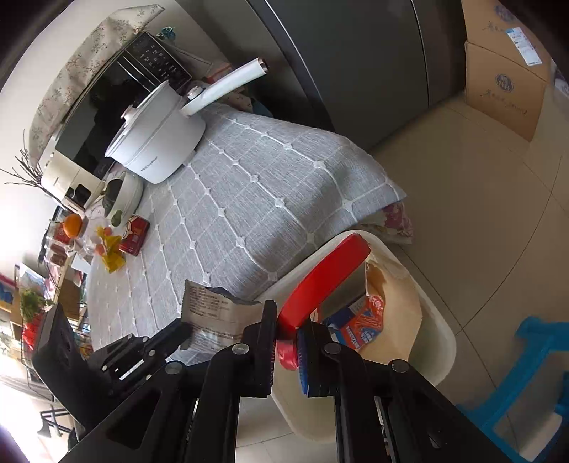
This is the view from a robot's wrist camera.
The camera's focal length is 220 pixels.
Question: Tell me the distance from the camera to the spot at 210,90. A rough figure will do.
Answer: 0.34 meters

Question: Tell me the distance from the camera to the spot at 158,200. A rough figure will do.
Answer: 0.45 meters

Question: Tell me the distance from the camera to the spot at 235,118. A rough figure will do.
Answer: 0.42 meters

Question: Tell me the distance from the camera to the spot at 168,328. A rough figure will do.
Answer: 0.19 meters

